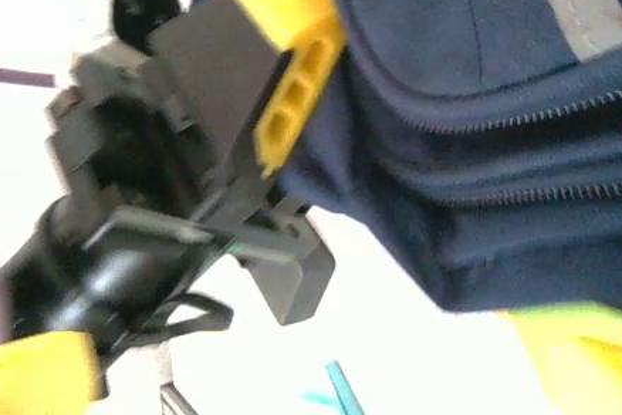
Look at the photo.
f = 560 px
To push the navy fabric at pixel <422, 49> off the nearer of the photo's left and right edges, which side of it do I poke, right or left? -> Left.
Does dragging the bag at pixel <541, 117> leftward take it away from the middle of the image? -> No.
